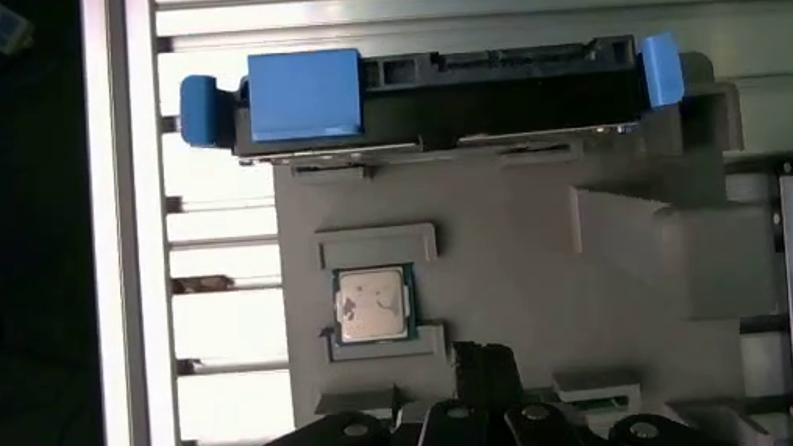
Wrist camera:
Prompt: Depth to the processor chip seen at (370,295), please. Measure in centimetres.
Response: 28.7 cm

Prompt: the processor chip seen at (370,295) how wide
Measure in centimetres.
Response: 3.5 cm

